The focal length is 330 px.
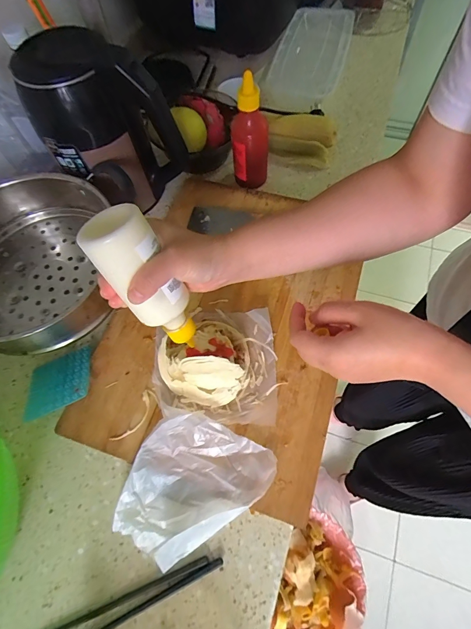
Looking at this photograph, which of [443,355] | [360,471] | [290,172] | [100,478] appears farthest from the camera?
[360,471]

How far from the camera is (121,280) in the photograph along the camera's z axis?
29.1 cm

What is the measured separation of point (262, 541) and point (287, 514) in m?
0.044

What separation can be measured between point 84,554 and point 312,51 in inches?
35.81

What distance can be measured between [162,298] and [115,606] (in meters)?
0.332

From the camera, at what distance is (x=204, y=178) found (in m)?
0.599

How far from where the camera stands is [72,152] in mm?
460

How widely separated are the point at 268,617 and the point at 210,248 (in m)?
0.378

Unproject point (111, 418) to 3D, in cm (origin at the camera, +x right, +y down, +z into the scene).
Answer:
(-15.7, 13.2, 42.4)

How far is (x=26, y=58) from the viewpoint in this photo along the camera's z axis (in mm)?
412

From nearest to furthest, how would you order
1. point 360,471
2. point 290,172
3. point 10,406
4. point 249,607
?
point 249,607
point 10,406
point 290,172
point 360,471

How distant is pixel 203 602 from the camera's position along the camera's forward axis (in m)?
0.352

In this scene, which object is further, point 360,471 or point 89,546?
point 360,471

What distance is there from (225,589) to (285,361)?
25.6cm

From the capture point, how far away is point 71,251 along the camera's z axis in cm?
51.8

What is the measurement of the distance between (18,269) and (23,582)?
40.3 cm

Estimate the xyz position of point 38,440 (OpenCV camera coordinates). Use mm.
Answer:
(-257, 165, 437)

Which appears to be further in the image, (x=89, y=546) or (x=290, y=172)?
(x=290, y=172)

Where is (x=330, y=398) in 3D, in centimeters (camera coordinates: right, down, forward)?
(11.7, 10.3, 41.3)

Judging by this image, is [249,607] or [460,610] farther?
[460,610]

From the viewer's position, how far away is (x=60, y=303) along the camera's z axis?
1.576 ft

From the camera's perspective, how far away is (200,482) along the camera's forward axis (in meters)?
0.382

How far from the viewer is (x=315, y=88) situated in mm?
640
